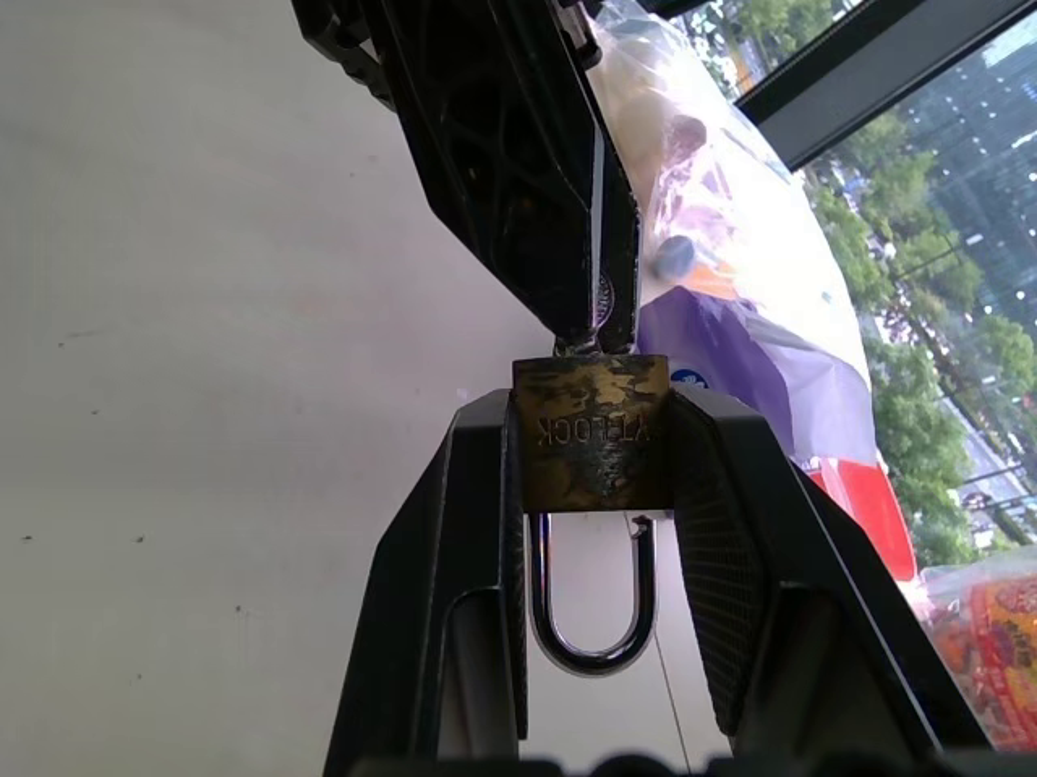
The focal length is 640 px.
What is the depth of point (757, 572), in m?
0.06
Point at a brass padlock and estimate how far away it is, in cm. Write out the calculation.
Position in the image: (588, 408)
Endpoints: (590, 357), (595, 509)
Size in pixels = √((595 - 590)² + (509 - 357)²) = 152 px
Real size ≈ 2.3 cm
Distance from the camera = focal length · real size / size in pixels = 640 · 2.3 / 152 = 9.7 cm
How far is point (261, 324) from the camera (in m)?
0.21
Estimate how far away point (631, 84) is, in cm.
43.2
